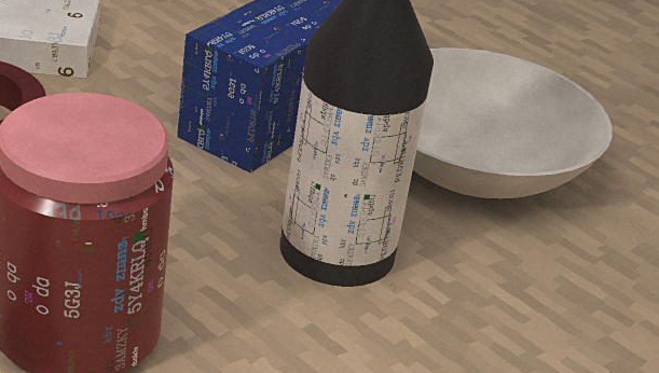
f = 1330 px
camera-to-box at x=43, y=31 distance (inches) = 36.1
the bowl at x=506, y=126 depth (from camera) (inches) = 36.6
the spot at pixel x=440, y=77 camera range (inches) = 36.8
camera range to the bottle at x=358, y=126 (inches) = 27.8
distance camera to the spot at pixel x=364, y=35 (inches) = 27.2
